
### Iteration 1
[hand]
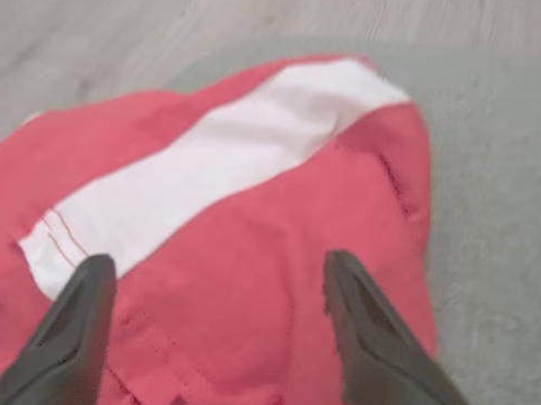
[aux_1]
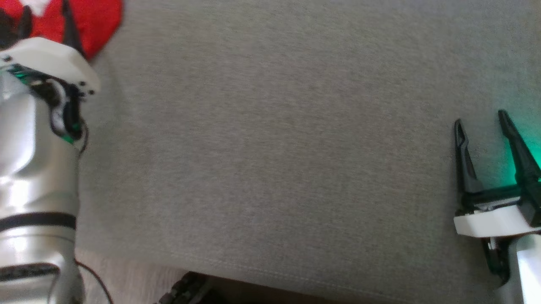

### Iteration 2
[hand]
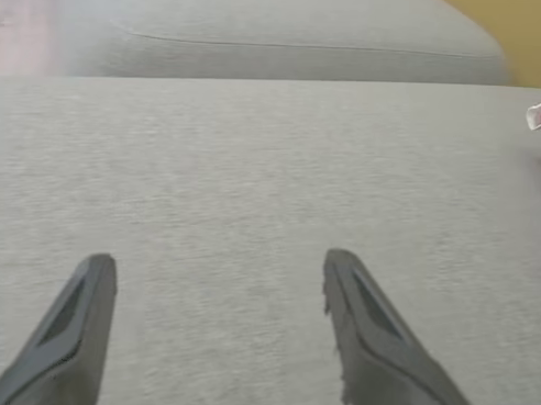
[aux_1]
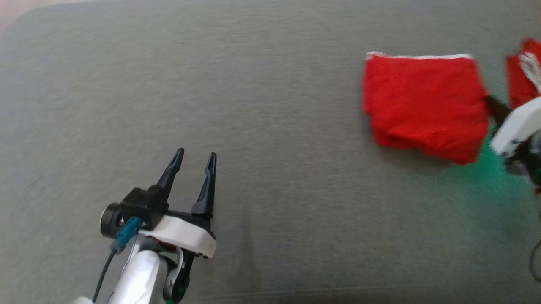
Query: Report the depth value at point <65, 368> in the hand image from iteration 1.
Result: 7.6 centimeters.
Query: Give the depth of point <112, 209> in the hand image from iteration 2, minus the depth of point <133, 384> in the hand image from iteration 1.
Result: 8.8 centimeters.
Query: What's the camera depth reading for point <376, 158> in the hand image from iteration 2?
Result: 31.9 centimeters.
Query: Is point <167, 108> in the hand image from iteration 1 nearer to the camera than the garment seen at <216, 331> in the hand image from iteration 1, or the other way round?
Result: The garment seen at <216, 331> in the hand image from iteration 1.
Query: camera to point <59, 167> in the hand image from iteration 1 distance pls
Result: 21.0 centimeters.
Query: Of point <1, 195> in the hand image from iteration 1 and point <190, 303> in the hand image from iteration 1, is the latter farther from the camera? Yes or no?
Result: No.
